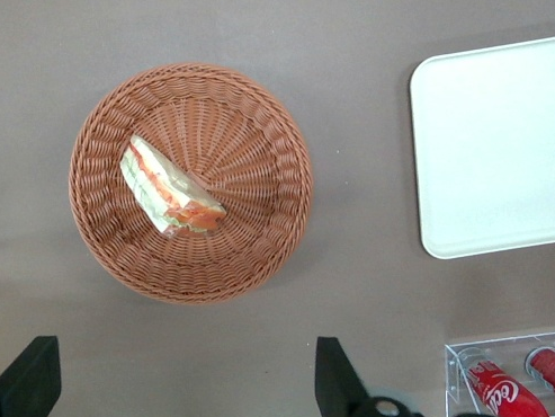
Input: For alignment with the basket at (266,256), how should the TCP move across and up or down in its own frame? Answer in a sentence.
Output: In the gripper's frame, pointing the fingers straight at the basket at (266,256) calls for a shift of 68 millimeters right and 76 millimeters down.
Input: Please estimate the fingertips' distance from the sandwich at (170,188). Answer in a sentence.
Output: The sandwich at (170,188) lies roughly 314 millimeters from the fingertips.
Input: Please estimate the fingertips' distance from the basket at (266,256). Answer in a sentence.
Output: The basket at (266,256) lies roughly 390 millimeters from the fingertips.
